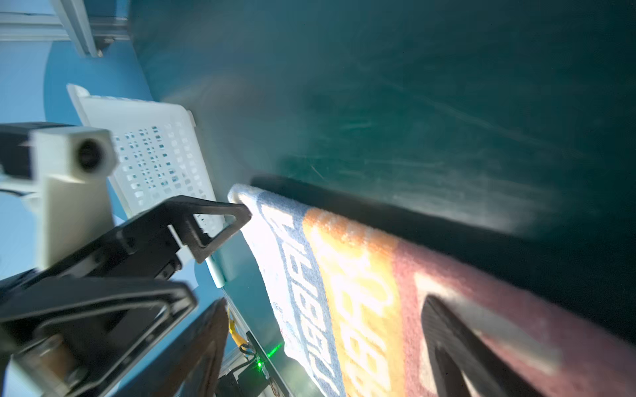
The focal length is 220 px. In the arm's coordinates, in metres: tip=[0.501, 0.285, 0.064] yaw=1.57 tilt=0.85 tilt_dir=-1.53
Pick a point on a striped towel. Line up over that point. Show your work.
Striped towel: at (349, 280)
Going straight down, the gripper lands at: (363, 270)
Offset right in the picture ≈ -0.009 m
Offset up in the picture ≈ -0.015 m
Picture right, in the arm's axes = (cos(yaw), sin(yaw)) = (cos(1.57), sin(1.57)) = (0.001, 1.000)
Picture up, in the arm's axes = (-sin(yaw), cos(yaw)) = (-1.000, 0.001)
Move = offset right · picture right + offset up · picture up = -0.009 · (0.001, 1.000) + (-0.015) · (-1.000, 0.001) = (0.015, -0.009) m
Target = tip + move = (0.501, 0.285) + (0.015, -0.009) = (0.516, 0.276) m
Distance to move = √(0.015² + (-0.009)²) = 0.017 m
Lined up already (within 0.02 m)? 0.017 < 0.02, so yes
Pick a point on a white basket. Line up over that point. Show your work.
White basket: at (160, 170)
Going straight down, the gripper lands at: (363, 270)
Offset right in the picture ≈ -0.277 m
Offset up in the picture ≈ -0.029 m (measured in the arm's xy plane; from this camera angle, the point appears above the landing spot)
Picture right, in the arm's axes = (cos(yaw), sin(yaw)) = (cos(1.57), sin(1.57)) = (0.001, 1.000)
Picture up, in the arm's axes = (-sin(yaw), cos(yaw)) = (-1.000, 0.001)
Move = offset right · picture right + offset up · picture up = -0.277 · (0.001, 1.000) + (-0.029) · (-1.000, 0.001) = (0.029, -0.277) m
Target = tip + move = (0.501, 0.285) + (0.029, -0.277) = (0.530, 0.008) m
Distance to move = √(0.029² + (-0.277)²) = 0.279 m
Lined up already (within 0.02 m)? 0.279 ≥ 0.02, so no
